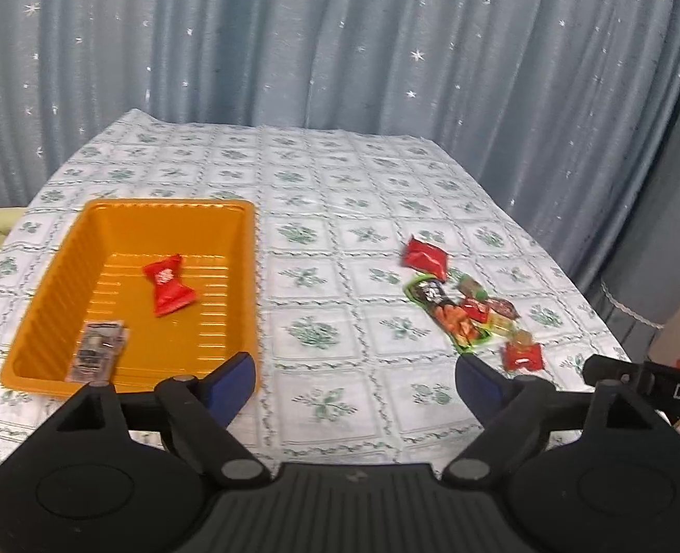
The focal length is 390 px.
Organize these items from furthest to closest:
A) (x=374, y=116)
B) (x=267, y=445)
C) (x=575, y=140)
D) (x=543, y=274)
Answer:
(x=575, y=140) > (x=374, y=116) > (x=543, y=274) > (x=267, y=445)

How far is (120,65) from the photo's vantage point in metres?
0.713

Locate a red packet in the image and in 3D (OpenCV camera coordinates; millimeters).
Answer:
[425,259], at (109, -22, 490)

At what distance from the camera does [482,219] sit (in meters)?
0.627

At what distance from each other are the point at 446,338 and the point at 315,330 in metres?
0.144

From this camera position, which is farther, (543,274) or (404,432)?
(543,274)

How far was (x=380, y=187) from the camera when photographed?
67.3 centimetres

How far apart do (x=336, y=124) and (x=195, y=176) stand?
1.539 ft

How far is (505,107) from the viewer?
3.274ft

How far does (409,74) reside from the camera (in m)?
0.861

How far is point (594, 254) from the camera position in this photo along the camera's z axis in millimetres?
1318

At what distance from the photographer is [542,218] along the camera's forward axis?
1.338 metres

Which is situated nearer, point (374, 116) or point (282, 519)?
point (282, 519)

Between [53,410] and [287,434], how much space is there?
215mm

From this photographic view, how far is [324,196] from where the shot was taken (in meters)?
0.617

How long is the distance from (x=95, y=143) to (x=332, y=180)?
0.509 meters

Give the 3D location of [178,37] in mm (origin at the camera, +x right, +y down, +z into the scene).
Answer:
(-381, -546, 717)

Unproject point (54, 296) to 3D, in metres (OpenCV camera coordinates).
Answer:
(-0.272, 0.021, 0.295)
